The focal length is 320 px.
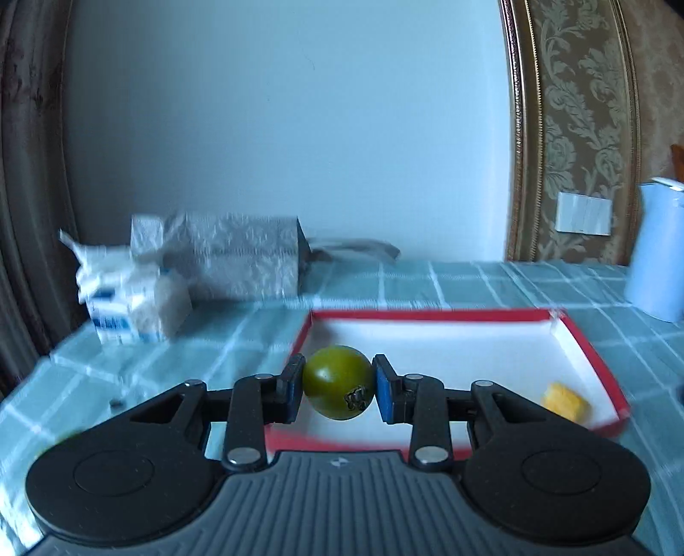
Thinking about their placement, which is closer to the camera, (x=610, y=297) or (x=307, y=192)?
(x=610, y=297)

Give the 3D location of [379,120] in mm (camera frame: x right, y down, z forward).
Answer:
(90, -362, 635)

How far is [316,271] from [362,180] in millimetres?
268

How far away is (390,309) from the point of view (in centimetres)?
36.9

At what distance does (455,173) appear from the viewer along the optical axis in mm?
662

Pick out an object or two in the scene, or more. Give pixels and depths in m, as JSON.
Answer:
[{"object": "tissue pack", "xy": [128, 308], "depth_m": 0.344}, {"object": "red box", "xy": [597, 357], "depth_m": 0.245}]

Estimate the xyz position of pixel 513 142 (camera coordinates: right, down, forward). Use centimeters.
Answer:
(35.6, -29.1, 53.6)

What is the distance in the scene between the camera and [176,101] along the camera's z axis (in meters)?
0.65

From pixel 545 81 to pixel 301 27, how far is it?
0.56 meters

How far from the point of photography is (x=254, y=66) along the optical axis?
60.5cm

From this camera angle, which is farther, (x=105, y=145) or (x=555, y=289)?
(x=105, y=145)

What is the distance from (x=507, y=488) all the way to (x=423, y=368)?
0.28 meters

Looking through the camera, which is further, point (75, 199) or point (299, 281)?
point (75, 199)

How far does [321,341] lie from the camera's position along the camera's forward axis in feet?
1.21

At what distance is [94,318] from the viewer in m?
0.35

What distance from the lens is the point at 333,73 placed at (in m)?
0.60

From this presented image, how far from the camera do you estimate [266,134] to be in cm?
67.2

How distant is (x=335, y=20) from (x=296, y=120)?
0.27 meters
